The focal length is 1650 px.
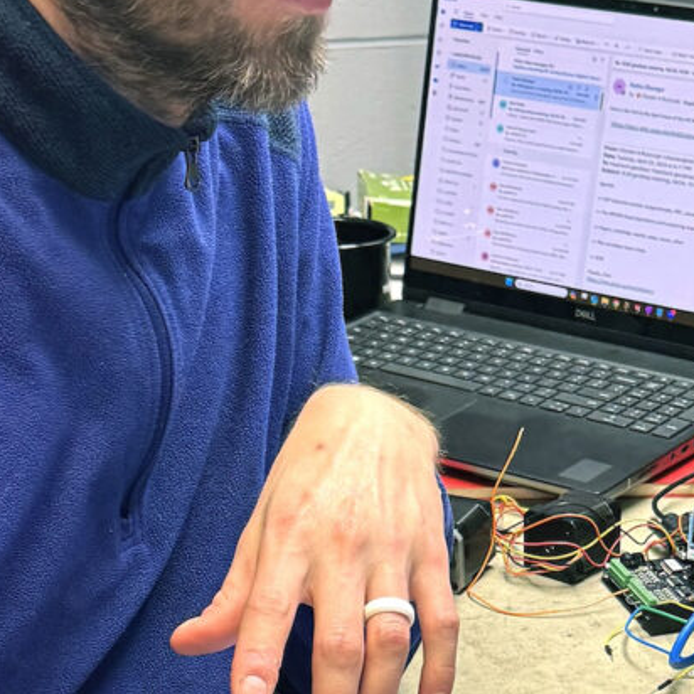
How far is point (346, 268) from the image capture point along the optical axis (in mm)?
1617

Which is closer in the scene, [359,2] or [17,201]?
[17,201]

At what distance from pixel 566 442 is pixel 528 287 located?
9.3 inches

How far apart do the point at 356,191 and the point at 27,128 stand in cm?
126

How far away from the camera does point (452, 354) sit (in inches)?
60.6

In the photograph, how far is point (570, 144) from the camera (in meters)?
1.52

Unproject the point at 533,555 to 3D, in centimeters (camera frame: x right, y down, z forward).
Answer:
(14, 16, 125)

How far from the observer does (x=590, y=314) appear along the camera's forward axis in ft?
5.03

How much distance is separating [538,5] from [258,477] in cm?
64

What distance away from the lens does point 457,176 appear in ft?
5.23

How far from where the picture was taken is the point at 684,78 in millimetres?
1450

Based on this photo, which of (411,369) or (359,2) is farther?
(359,2)

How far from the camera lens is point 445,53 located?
1.59 m

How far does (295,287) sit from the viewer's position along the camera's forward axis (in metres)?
1.16

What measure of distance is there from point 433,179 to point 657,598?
0.58m

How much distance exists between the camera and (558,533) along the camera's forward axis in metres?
1.25

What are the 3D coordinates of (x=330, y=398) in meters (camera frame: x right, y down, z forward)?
(-0.01, 0.03, 1.07)

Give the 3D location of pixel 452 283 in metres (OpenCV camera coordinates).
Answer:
(0.10, -0.06, 1.62)

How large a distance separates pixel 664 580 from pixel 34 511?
0.48 m

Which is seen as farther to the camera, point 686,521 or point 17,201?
point 686,521

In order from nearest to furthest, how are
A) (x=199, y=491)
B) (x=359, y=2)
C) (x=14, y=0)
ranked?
(x=14, y=0) → (x=199, y=491) → (x=359, y=2)

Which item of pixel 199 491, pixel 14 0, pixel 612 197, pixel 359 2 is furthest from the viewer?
pixel 359 2

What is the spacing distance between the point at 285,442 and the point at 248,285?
0.37 ft
